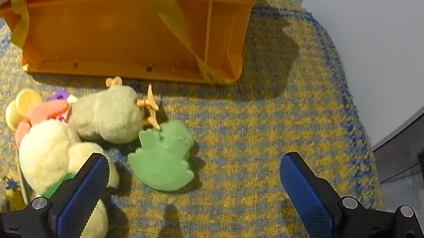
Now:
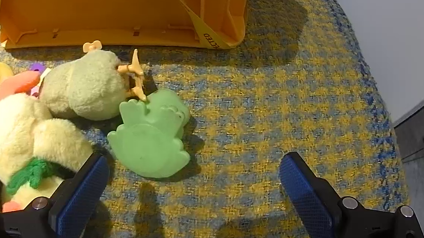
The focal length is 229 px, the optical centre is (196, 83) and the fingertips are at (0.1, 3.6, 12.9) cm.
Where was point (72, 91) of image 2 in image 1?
[100, 121]
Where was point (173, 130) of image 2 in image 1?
[181, 154]
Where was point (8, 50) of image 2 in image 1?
[29, 73]
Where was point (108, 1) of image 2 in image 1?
[126, 40]
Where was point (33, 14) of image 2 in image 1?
[57, 44]
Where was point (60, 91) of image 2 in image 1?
[87, 119]
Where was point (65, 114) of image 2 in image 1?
[91, 137]
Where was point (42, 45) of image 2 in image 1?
[63, 72]
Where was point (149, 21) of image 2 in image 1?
[160, 58]
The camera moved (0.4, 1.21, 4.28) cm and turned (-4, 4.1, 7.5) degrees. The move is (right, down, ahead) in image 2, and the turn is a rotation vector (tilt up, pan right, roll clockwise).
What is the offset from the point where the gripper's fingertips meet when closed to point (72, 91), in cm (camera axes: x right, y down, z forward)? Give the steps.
Same point in image 1: (100, 121)
Lens distortion: too large to triangulate
Estimated depth: about 13.4 cm
Right of the camera: about -8.1 cm
Down from the camera: about 0.5 cm
Offset = (right, down, depth) - fingertips = (-8.1, 0.5, 13.4) - (0.1, 3.6, 12.9) = (-8.2, -3.1, 0.5) cm
Is that point where the fingertips would close? no
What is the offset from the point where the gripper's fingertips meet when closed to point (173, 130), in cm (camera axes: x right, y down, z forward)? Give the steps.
Same point in image 1: (181, 154)
Lens distortion: too large to triangulate
Estimated depth: about 13.3 cm
Right of the camera = (x - centre x) * depth / focal length = (173 - 196) * 13.3 / 229 = -1.3 cm
Down from the camera = (y - centre y) * depth / focal length = (130 - 83) * 13.3 / 229 = 2.7 cm
Offset = (right, down, depth) - fingertips = (-1.3, 2.7, 13.3) - (0.1, 3.6, 12.9) = (-1.4, -0.9, 0.4) cm
Is that point where the fingertips would close? maybe
